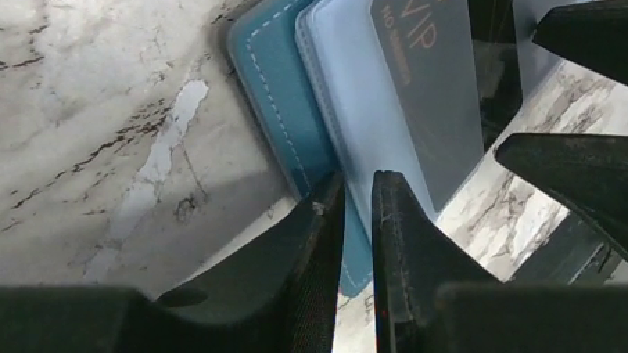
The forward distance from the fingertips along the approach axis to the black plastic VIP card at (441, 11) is 4cm.
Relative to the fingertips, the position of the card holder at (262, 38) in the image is higher.
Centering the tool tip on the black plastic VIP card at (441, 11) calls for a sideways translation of 2cm to the right.
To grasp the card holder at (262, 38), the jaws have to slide left.
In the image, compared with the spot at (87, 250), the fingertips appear higher.
